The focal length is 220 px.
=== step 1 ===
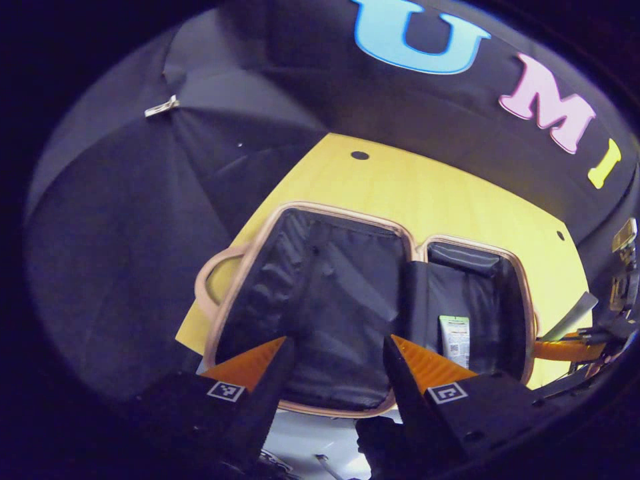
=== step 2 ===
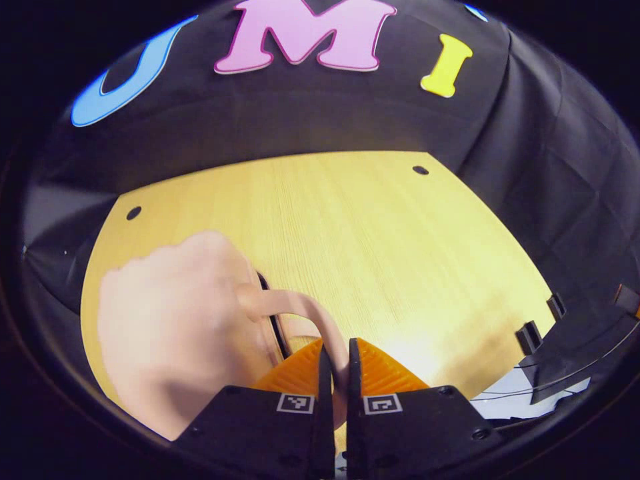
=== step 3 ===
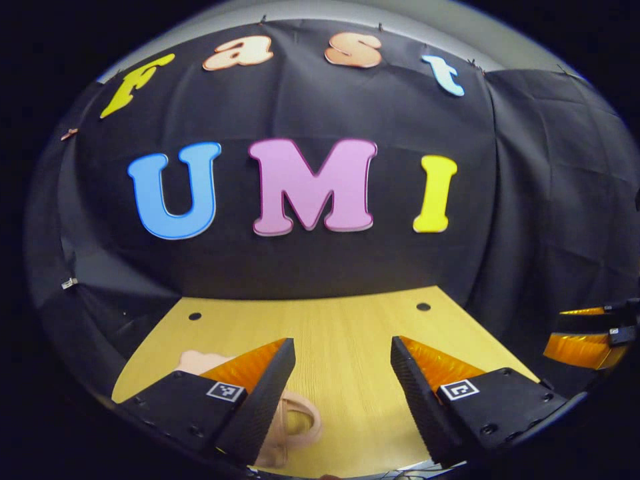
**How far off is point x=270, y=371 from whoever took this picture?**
approximately 0.085 m

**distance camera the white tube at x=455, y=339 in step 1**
approximately 0.233 m

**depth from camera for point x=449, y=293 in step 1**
approximately 0.301 m

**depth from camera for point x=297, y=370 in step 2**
approximately 0.082 m

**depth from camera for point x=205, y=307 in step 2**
approximately 0.142 m

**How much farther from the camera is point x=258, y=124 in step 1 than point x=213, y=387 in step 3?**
0.484 m

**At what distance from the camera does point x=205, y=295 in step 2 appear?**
approximately 0.147 m

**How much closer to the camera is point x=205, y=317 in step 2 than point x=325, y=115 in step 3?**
0.319 m

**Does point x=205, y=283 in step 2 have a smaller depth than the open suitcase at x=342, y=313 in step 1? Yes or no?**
yes

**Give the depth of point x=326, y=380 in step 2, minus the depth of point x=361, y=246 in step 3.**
-0.566 m

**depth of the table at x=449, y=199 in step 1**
approximately 0.479 m

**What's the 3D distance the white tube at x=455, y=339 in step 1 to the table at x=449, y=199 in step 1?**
approximately 0.405 m

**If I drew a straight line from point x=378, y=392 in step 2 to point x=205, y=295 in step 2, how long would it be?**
approximately 0.144 m

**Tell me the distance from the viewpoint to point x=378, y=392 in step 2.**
approximately 0.061 m

